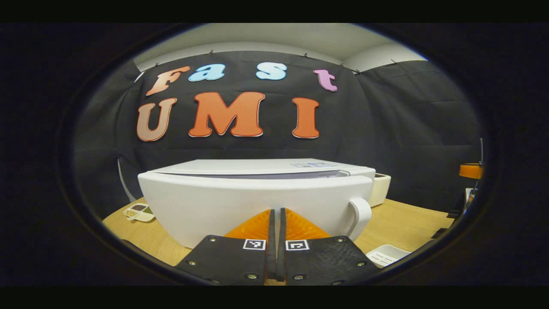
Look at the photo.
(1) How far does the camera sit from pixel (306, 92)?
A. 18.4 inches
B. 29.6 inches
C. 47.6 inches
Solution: B
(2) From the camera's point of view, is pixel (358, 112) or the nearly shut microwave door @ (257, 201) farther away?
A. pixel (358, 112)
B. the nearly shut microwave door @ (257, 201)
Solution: A
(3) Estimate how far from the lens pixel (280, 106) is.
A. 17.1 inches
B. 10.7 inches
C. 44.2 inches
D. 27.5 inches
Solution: D
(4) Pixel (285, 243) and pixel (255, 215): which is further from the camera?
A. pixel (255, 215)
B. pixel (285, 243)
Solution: A
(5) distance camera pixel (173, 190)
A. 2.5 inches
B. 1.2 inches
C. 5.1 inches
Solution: C
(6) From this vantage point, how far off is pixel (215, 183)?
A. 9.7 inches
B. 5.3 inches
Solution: B
